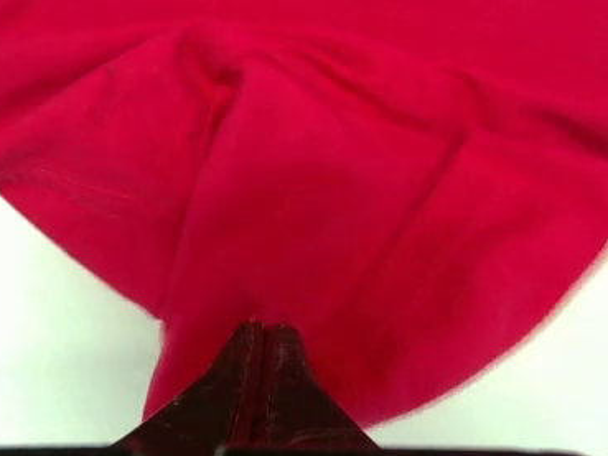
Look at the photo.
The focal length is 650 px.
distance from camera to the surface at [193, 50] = 20.5 centimetres
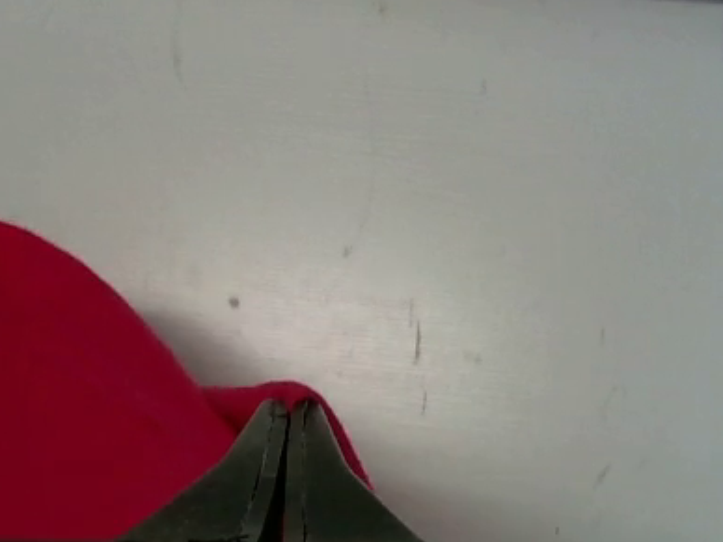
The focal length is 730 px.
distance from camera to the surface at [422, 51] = 46.7 centimetres
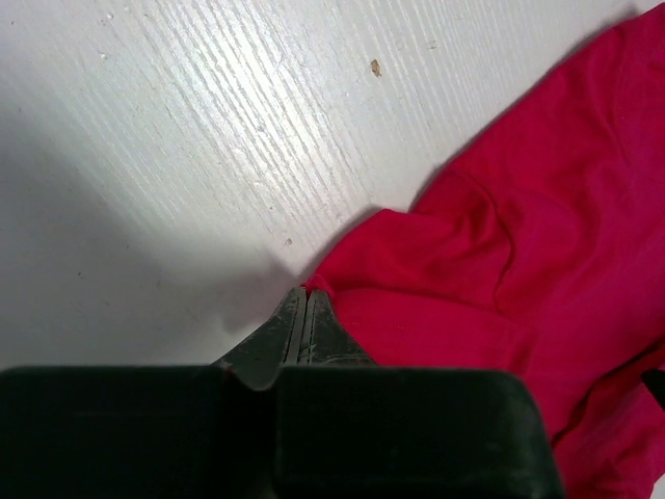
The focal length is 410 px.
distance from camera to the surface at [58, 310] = 14.6 centimetres
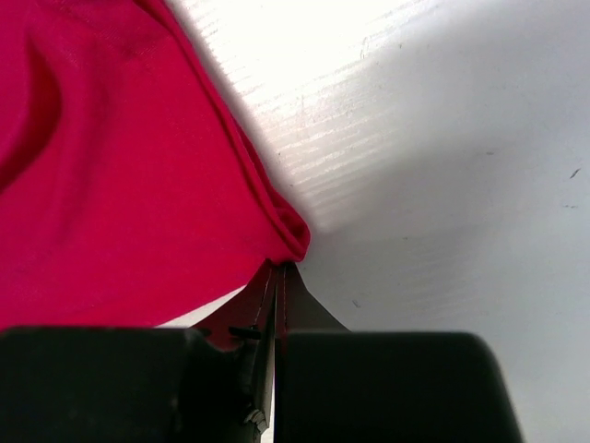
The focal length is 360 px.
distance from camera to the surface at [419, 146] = 11.9 centimetres
